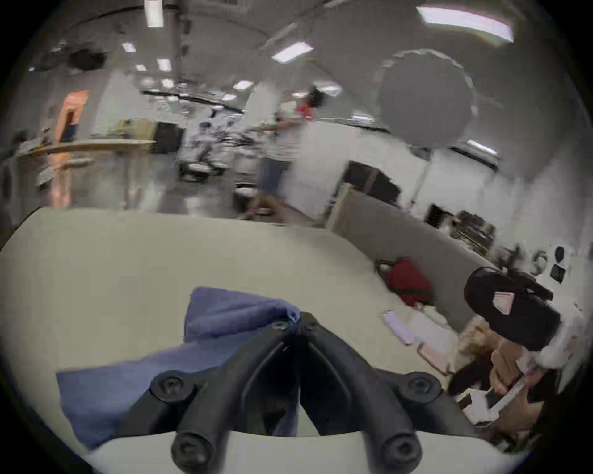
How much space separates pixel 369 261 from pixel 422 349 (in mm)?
604

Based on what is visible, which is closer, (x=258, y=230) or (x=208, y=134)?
(x=258, y=230)

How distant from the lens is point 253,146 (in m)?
1.951

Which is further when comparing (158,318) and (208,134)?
(208,134)

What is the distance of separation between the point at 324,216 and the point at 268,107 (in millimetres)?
4373

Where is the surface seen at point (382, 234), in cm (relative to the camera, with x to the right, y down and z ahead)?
(50.2, -1.9, 94.5)

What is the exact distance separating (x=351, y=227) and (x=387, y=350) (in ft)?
2.760

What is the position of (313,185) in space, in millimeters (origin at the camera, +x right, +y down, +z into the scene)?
(298, -912, 2979)

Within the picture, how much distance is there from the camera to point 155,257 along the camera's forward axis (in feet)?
1.426

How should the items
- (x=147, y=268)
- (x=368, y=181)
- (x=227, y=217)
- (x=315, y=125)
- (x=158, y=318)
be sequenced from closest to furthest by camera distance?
(x=158, y=318)
(x=147, y=268)
(x=227, y=217)
(x=315, y=125)
(x=368, y=181)

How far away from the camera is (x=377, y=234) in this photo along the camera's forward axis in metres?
0.972

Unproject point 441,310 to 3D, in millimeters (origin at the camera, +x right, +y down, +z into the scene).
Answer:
(704, 357, 612)

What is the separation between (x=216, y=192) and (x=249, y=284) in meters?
2.845

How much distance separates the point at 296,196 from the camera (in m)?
3.269

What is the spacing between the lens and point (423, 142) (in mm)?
950

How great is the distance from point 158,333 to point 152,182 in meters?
3.345

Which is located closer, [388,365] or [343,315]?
[388,365]

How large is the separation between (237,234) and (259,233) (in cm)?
12.6

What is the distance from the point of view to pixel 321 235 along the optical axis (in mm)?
1141

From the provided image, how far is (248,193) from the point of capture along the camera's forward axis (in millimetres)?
2268

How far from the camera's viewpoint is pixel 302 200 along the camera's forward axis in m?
3.180

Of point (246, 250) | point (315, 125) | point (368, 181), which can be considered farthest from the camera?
point (368, 181)

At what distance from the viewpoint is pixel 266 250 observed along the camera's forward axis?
0.738 meters
